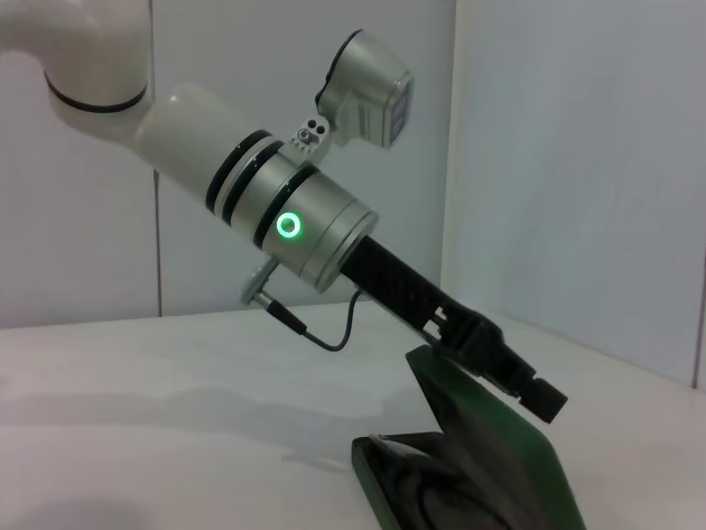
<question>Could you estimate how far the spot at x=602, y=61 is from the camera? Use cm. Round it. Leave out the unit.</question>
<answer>66</answer>
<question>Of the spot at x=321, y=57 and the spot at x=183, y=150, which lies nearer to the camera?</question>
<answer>spot at x=183, y=150</answer>
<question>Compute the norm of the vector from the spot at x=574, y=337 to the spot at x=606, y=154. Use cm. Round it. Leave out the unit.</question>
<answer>20</answer>
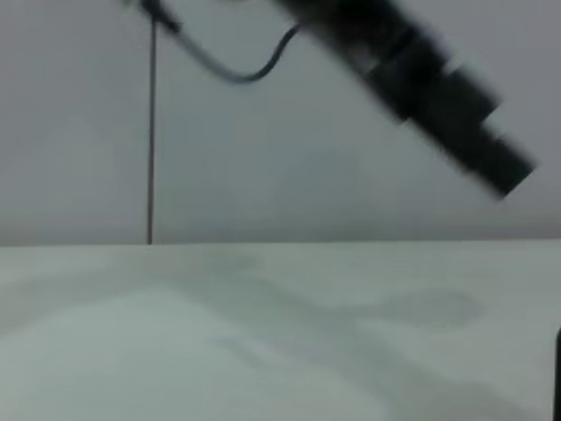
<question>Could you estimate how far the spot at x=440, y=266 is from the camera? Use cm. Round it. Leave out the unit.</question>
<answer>82</answer>
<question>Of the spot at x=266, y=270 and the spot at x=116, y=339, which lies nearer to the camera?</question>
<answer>spot at x=116, y=339</answer>
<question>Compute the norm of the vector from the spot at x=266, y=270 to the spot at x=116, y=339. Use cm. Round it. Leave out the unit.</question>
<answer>16</answer>
